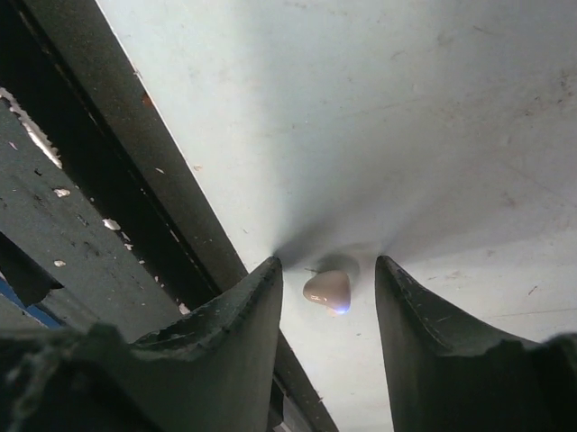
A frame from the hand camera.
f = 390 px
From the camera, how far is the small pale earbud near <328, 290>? 14.5 centimetres.
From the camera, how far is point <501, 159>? 11.2 centimetres.
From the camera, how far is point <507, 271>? 14.8 centimetres.
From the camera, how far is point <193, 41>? 9.5 centimetres.
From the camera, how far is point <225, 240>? 15.0 centimetres.
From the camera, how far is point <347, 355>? 20.3 centimetres.
